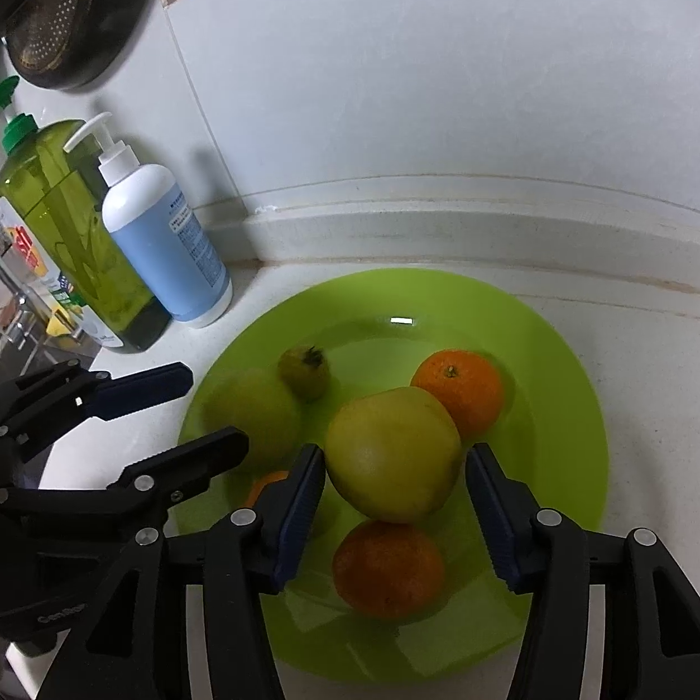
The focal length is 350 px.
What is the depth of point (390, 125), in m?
0.177
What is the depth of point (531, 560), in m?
0.064
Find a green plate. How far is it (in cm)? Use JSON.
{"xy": [376, 323], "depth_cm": 20.3}
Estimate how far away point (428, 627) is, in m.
0.105
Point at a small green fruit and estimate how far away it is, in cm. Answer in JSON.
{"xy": [305, 373], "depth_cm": 16.9}
